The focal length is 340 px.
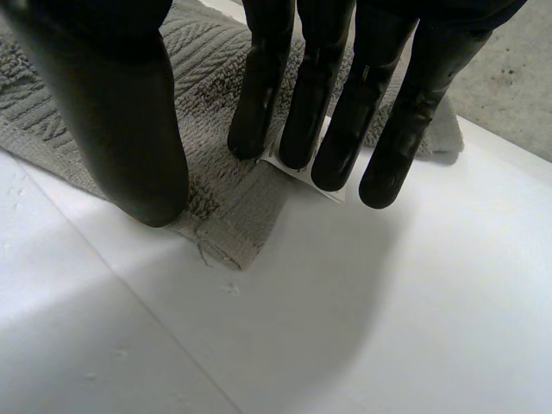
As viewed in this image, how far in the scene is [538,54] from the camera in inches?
17.06

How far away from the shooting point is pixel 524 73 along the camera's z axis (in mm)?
446

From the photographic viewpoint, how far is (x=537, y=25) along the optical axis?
426 millimetres

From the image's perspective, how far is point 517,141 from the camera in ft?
1.544

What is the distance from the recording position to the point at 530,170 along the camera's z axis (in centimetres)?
40.2

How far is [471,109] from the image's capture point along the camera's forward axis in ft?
1.617

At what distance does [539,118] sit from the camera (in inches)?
17.74

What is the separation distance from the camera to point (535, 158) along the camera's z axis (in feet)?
1.475

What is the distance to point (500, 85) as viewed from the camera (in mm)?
465
